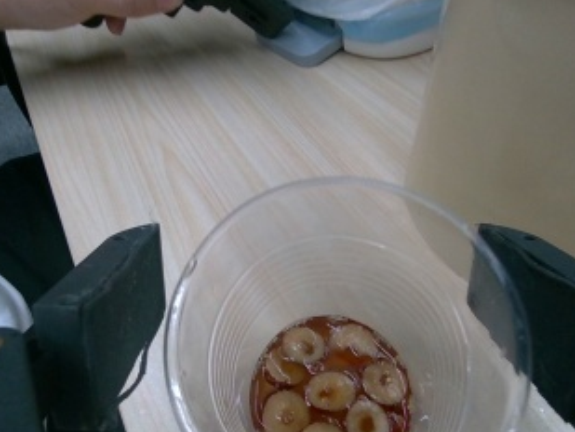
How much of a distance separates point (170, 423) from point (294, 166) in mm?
145

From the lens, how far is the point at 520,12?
0.396 ft

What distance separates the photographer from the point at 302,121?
259 millimetres

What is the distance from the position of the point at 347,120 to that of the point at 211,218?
10.9cm

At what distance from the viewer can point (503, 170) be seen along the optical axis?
14.7 centimetres

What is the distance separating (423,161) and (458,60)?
0.051 m

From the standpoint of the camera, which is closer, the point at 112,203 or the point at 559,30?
the point at 559,30

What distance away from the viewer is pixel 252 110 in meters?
0.268

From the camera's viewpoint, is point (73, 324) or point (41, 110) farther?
point (41, 110)

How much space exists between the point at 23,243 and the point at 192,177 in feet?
0.612

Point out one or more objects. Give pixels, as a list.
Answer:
- clear plastic cup [347, 310]

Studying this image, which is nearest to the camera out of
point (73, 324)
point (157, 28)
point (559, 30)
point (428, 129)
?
point (73, 324)

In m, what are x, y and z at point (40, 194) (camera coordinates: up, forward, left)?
(0.019, 0.349, 0.217)

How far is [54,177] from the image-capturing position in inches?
9.37

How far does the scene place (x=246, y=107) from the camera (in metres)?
0.270

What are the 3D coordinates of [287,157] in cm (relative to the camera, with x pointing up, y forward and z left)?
(3.5, 24.1, 0.0)

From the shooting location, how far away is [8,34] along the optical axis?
33.9 centimetres

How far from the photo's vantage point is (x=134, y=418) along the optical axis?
0.514ft
